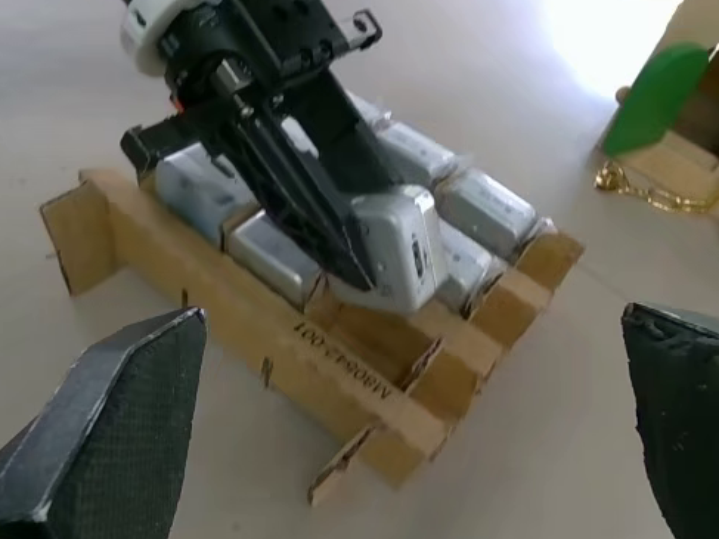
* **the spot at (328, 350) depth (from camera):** 8.7 inches
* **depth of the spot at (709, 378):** 2.9 inches
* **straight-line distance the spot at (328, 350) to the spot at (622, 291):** 7.5 inches
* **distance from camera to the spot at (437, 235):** 8.4 inches
